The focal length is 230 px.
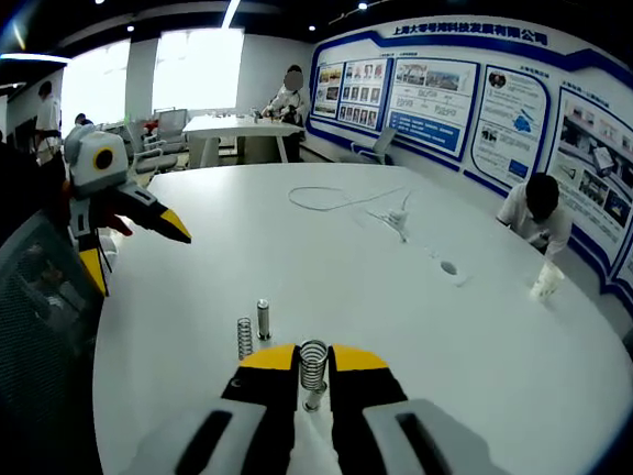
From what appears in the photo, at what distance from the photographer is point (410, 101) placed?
2.198 m

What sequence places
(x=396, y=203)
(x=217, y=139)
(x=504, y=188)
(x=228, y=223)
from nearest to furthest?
(x=228, y=223) → (x=396, y=203) → (x=504, y=188) → (x=217, y=139)

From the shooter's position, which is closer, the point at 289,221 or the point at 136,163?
the point at 289,221

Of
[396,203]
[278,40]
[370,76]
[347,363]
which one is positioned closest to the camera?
[347,363]

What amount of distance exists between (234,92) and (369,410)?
4847 millimetres

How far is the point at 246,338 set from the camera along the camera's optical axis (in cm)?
23.9

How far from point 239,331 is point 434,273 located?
35.0 centimetres

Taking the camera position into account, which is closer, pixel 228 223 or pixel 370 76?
pixel 228 223

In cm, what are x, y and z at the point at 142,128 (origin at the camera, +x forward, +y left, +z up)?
(278.5, 297.8, 187.1)

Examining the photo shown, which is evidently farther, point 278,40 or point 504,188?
point 278,40

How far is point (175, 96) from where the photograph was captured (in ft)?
10.222

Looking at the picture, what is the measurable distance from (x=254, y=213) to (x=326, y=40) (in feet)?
15.376

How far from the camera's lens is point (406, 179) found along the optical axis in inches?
37.28

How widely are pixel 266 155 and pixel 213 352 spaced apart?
308.4cm

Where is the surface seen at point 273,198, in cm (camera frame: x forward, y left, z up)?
(57.3, 11.0, 9.9)

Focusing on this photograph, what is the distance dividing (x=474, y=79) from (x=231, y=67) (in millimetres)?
4047

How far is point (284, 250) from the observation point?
0.394m

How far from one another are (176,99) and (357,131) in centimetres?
338.4

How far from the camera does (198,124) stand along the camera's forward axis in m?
2.092

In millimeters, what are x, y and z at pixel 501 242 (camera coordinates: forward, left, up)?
(564, -591, -17)

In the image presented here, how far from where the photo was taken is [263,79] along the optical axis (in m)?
3.729

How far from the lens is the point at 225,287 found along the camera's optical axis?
0.301m

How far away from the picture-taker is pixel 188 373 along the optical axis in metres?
0.185
